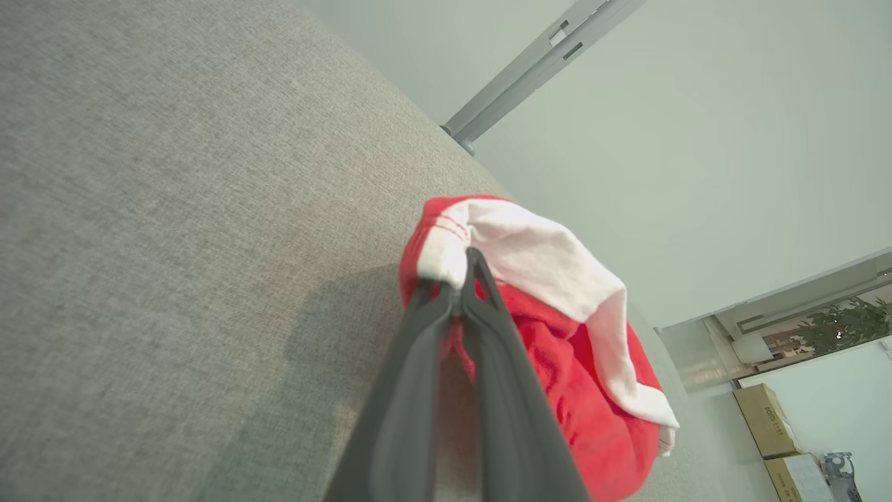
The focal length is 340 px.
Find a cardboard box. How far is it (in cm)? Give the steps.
Pixel: (757, 399)
Edges: (750, 429), (784, 414)
Apparent span = √((784 − 750)² + (429 − 414)²) = 37 px
Physical span ≈ 26.6 cm
Distance = focal length × physical span / apparent span = 340 × 26.6 / 37 = 244.4 cm
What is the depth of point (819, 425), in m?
2.366
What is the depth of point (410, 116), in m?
0.271
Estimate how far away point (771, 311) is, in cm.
366.4
